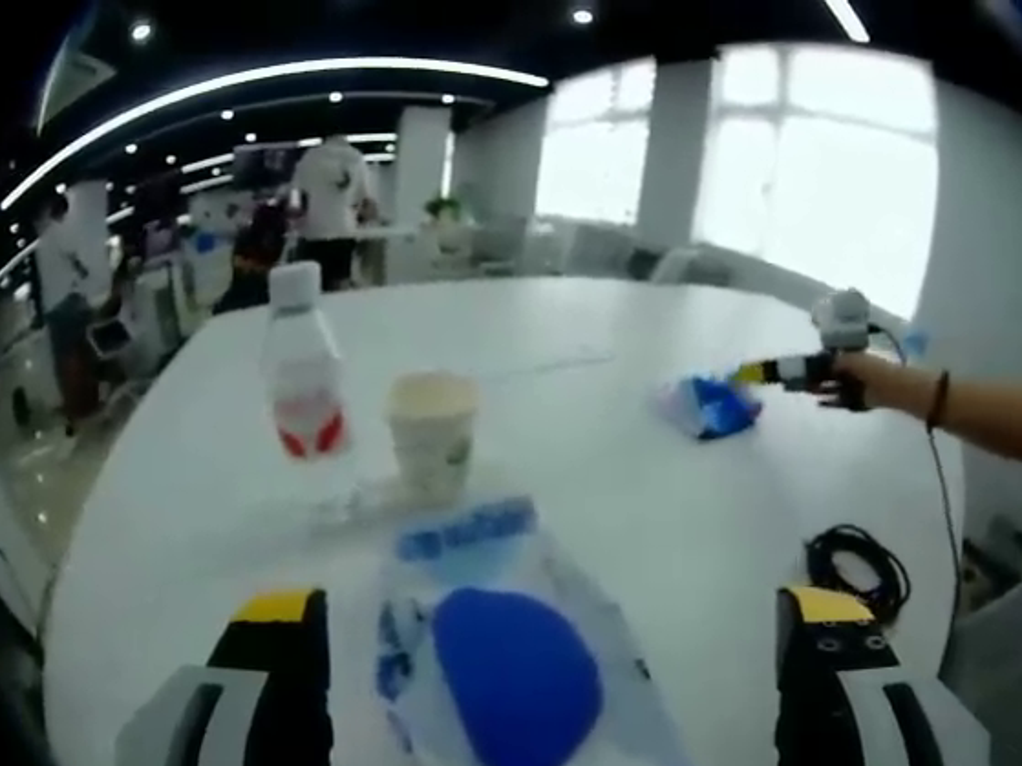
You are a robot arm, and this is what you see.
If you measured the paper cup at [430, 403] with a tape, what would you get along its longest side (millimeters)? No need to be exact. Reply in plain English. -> Roughly 95 millimetres at its longest.
